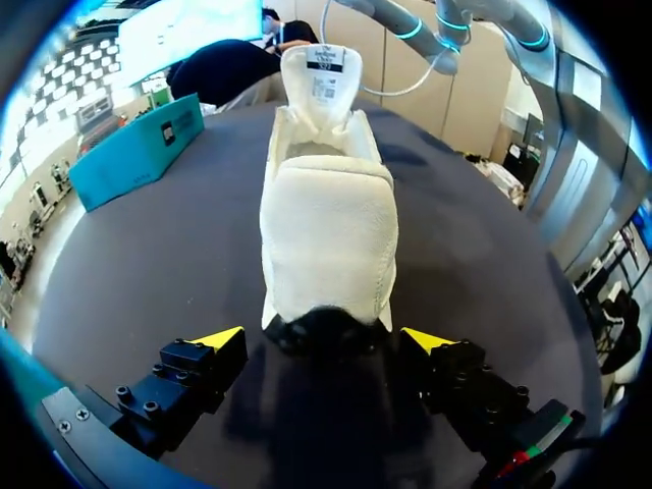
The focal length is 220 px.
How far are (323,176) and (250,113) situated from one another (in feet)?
2.536

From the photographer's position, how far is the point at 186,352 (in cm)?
6.1

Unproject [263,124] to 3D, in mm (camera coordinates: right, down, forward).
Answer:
(-164, -336, 496)

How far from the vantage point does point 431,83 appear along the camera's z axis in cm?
150.8

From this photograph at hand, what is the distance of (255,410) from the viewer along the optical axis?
0.108 meters

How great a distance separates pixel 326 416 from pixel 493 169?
93.62 inches

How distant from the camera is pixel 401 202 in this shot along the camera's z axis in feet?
0.805

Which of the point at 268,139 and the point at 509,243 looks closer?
the point at 509,243

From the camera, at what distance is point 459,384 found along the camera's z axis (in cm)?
4.9

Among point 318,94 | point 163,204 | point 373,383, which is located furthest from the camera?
point 163,204

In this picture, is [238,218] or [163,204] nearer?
[238,218]

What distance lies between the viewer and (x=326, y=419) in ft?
0.345

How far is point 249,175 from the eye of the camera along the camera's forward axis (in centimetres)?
29.7

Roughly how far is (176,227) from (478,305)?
13.40 inches

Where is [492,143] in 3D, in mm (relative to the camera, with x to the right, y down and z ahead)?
(2213, -1398, 1924)

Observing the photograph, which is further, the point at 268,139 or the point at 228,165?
the point at 268,139

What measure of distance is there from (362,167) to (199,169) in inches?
15.02

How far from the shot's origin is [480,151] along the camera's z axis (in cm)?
206.0

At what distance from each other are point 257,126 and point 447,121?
2.372m

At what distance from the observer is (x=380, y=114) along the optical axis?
555 millimetres

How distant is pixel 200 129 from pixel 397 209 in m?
0.646

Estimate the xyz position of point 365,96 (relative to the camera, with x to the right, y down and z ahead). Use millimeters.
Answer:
(403, -1507, 1705)

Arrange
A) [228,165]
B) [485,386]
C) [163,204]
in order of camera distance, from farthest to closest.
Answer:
1. [228,165]
2. [163,204]
3. [485,386]
